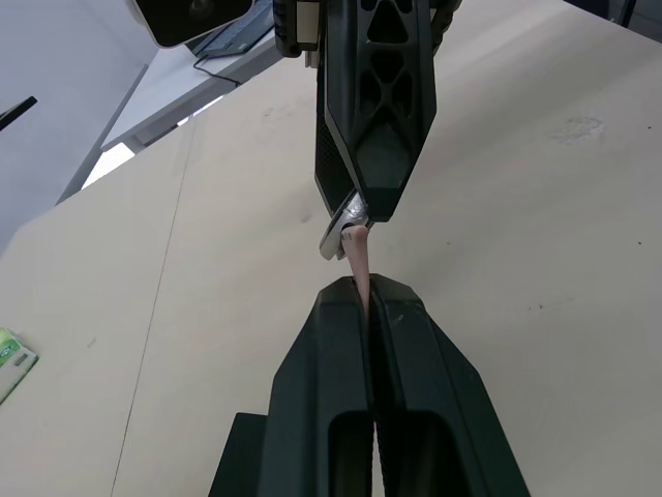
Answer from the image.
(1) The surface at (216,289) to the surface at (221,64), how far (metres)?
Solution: 0.681 m
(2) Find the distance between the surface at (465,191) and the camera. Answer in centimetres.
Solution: 24.2 cm
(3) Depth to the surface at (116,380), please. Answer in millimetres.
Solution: 299 mm
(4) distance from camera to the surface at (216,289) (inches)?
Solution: 12.1 in
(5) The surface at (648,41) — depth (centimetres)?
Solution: 24.5 cm
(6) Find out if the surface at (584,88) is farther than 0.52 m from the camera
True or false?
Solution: false
